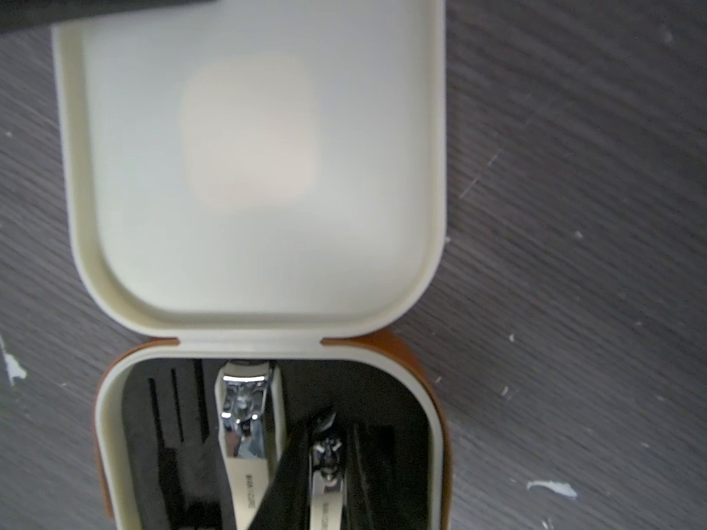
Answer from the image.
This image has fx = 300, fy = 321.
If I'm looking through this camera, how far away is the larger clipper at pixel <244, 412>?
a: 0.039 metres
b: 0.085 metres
b
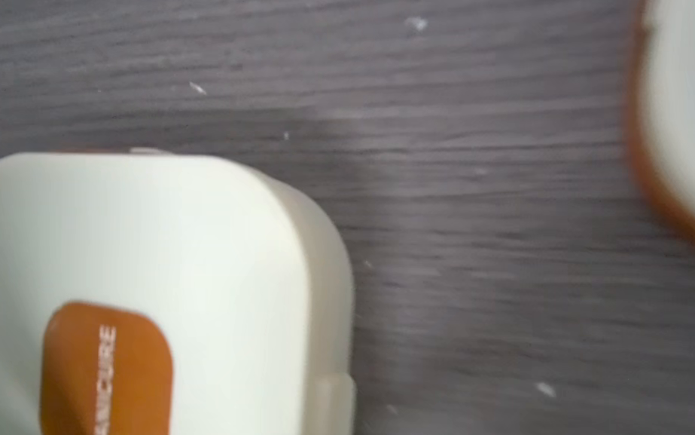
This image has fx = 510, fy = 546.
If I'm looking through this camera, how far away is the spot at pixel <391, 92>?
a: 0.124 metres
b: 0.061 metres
a
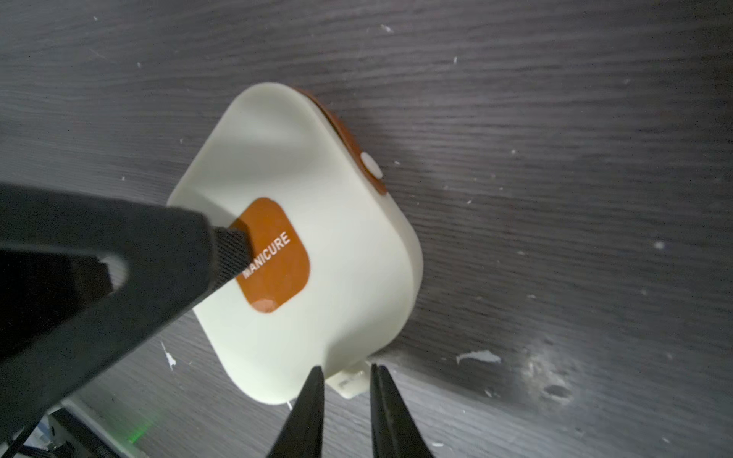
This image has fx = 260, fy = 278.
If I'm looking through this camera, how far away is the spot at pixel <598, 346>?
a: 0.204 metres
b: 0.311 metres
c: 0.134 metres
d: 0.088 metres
d
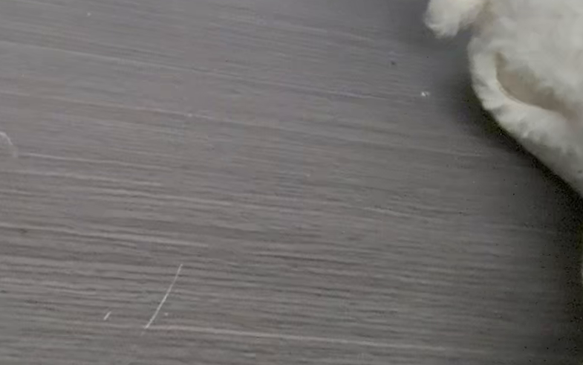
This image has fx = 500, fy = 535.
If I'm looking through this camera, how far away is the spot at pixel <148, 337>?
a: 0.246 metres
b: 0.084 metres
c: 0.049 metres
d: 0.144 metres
d
